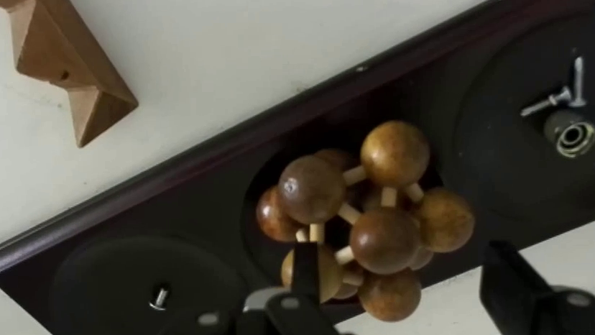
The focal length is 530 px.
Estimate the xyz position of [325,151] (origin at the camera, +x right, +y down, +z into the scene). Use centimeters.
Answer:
(1.1, -0.6, 20.0)

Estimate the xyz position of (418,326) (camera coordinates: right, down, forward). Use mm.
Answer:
(63, 82, 266)

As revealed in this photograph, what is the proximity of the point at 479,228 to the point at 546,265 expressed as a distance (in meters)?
0.05

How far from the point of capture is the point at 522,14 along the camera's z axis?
0.19 m

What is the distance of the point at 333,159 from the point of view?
0.19 metres

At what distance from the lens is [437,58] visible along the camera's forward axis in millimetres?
192

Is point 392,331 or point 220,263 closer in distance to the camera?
point 220,263

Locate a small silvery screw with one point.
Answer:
[159, 298]

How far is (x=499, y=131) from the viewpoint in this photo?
0.21 m

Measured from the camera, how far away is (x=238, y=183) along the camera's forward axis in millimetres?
212

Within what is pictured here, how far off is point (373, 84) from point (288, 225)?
0.06 metres

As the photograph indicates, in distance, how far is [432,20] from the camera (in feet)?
0.64

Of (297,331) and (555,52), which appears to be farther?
(555,52)

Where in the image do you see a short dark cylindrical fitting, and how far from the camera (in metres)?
(571,134), 0.206 metres

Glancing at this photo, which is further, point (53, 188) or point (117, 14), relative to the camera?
point (53, 188)

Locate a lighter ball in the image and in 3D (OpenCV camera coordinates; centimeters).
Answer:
[331, 274], at (1.2, 3.8, 18.3)

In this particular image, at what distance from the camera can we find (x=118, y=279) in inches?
9.11

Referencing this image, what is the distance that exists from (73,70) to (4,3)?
2.9 centimetres

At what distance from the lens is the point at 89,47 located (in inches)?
7.24

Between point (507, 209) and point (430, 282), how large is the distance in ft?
0.16
